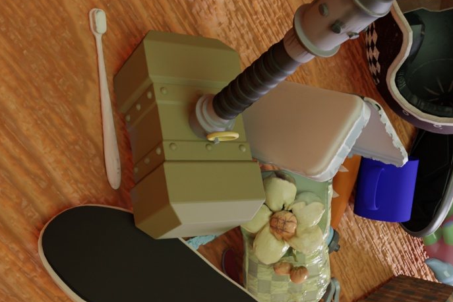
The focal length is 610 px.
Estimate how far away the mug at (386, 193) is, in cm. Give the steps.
Opposite edges: (380, 161), (380, 221)
Actual size ≈ 8.1 cm
Size in the image = 221 − 161 = 60 px
Distance from the camera = focal length × actual size / size in the image = 610 × 8.1 / 60 = 82.3 cm
